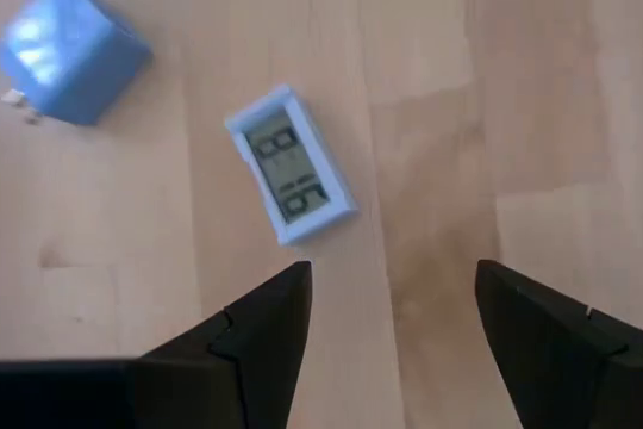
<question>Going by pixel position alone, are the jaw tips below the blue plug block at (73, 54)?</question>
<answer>Yes.</answer>
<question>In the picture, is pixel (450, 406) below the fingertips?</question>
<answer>Yes.</answer>
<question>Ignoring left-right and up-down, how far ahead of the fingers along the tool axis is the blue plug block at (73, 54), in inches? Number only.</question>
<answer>3.6</answer>
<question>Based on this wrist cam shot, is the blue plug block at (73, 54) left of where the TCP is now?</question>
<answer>Yes.</answer>
